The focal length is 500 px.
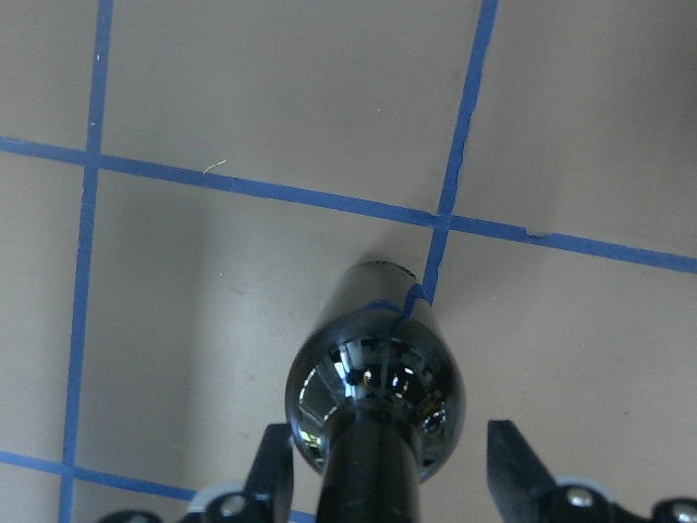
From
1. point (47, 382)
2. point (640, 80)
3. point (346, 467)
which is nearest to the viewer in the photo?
point (346, 467)

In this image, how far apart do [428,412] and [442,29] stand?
0.24 metres

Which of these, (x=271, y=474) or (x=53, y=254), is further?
(x=53, y=254)

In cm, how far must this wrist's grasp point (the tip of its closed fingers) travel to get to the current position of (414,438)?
1.4

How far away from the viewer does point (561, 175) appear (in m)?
0.33

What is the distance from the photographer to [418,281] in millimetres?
340

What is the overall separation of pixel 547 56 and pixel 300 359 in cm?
24.6

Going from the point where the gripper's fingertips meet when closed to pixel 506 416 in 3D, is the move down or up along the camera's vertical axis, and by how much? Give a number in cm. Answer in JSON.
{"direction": "down", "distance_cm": 5.2}

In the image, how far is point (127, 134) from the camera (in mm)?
338

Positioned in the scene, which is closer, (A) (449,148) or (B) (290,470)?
(B) (290,470)

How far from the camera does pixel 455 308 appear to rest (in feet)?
1.13

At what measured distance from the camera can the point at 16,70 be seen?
33.5 cm

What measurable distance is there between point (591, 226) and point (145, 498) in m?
0.38

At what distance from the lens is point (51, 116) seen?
0.34 metres

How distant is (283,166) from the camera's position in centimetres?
33.5

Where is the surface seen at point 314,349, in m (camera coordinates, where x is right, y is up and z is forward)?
(-0.016, -0.035, 0.196)

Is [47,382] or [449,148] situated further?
[47,382]

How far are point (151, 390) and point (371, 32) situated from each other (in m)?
0.29

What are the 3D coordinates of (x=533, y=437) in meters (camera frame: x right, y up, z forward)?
(0.127, -0.127, 0.358)

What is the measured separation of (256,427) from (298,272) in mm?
121

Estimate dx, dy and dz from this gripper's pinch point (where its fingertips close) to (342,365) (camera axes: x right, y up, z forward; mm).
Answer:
(-15, 21, 25)

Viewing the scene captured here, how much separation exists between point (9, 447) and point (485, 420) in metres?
0.36

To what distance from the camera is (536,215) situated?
330 mm

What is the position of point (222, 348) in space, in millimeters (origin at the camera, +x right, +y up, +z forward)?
(-95, -64, 361)

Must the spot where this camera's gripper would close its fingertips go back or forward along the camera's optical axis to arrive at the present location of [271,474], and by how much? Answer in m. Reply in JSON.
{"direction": "back", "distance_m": 0.036}

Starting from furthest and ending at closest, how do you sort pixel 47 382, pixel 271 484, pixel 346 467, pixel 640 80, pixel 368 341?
pixel 47 382 → pixel 640 80 → pixel 368 341 → pixel 346 467 → pixel 271 484

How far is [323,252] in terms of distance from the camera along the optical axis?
1.127 feet
